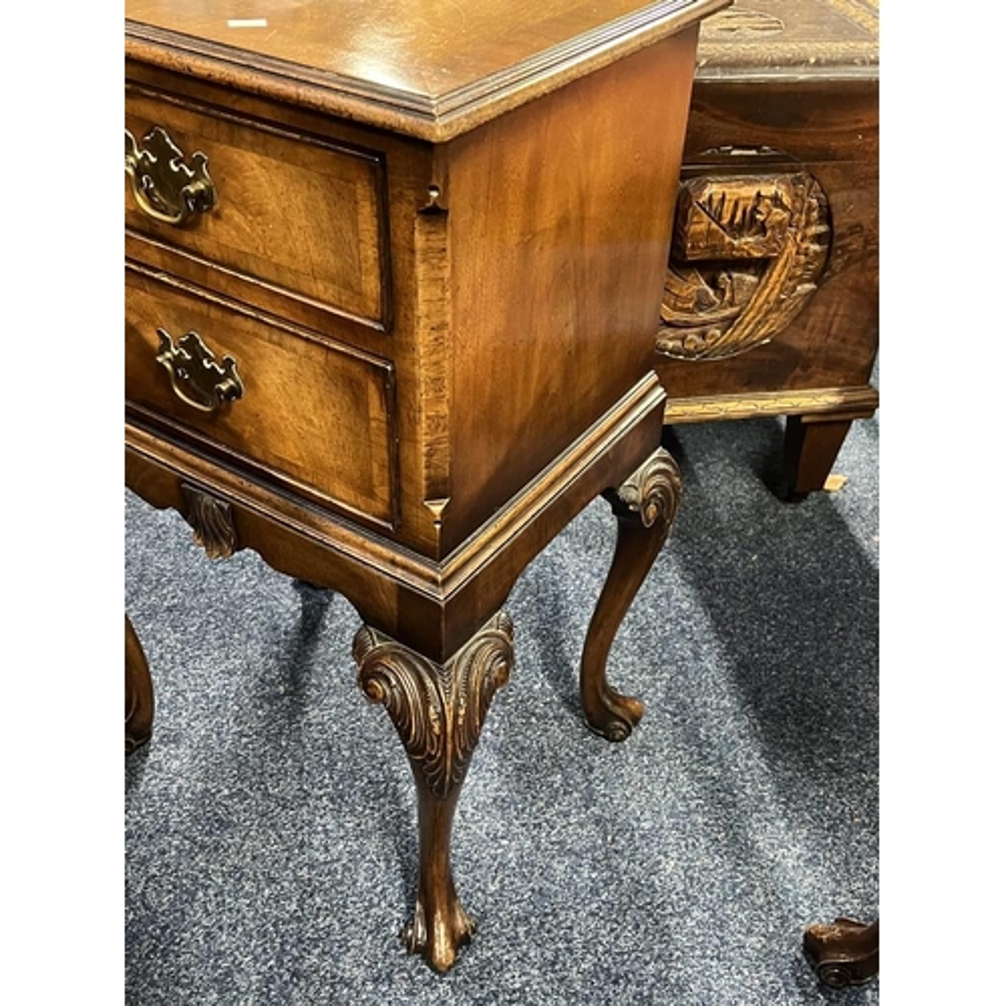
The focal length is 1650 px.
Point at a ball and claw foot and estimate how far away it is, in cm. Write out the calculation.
Position in the image: (439, 936)
Opposite edges: (405, 946), (473, 922)
Size in pixels = √((473 − 405)² + (946 − 922)²) = 72 px
Physical size ≈ 7.0 cm
Distance = focal length × physical size / size in pixels = 1650 × 7.0 / 72 = 160.4 cm
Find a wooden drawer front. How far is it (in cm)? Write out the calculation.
Position in the image: (278, 397)
Opposite edges: (125, 306), (395, 473)
Size in pixels = √((395 − 125)² + (473 − 306)²) = 317 px
Physical size ≈ 25.3 cm
Distance = focal length × physical size / size in pixels = 1650 × 25.3 / 317 = 131.7 cm
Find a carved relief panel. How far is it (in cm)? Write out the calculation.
Position in the image: (741, 260)
Opposite edges: (681, 357), (797, 170)
Size in pixels = √((797 − 681)² + (357 − 170)²) = 220 px
Physical size ≈ 25.5 cm
Distance = focal length × physical size / size in pixels = 1650 × 25.5 / 220 = 191.2 cm
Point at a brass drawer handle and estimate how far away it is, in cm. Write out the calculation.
Position in the image: (168, 180)
Opposite edges: (127, 129), (200, 212)
Size in pixels = √((200 − 127)² + (212 − 129)²) = 111 px
Physical size ≈ 8.4 cm
Distance = focal length × physical size / size in pixels = 1650 × 8.4 / 111 = 124.9 cm
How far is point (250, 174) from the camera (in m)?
1.219
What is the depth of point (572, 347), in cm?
137.6
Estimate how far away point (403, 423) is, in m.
1.255
